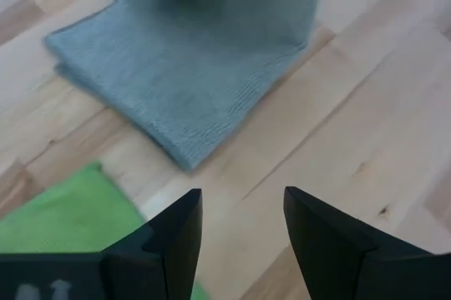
fingertip advance needed to reach the green towel at <82, 216> (cm): 5
in-plane offset from the tool axis to the green towel at <82, 216> (cm; positive means right and down): (-10, 4)
